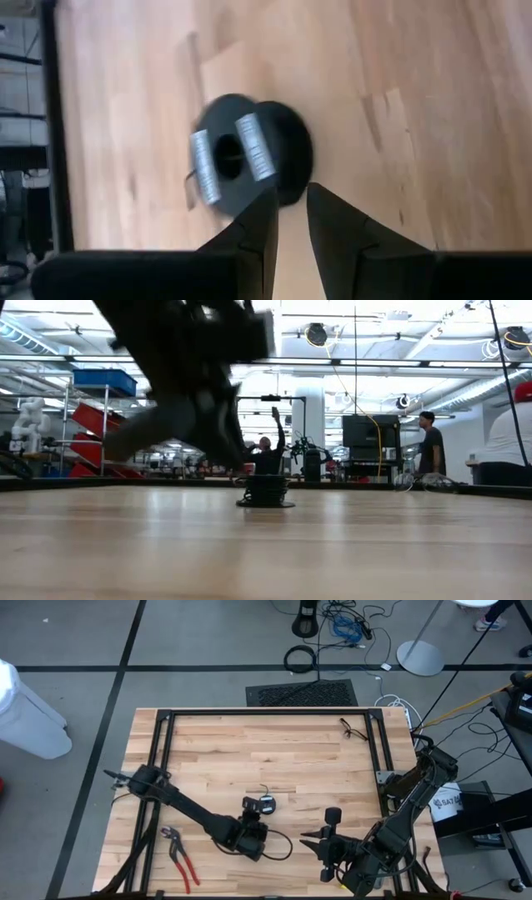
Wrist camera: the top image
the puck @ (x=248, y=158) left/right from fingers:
left by 0.020 metres
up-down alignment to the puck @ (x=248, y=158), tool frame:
up by 0.005 metres
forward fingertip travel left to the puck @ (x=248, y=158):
0.032 metres
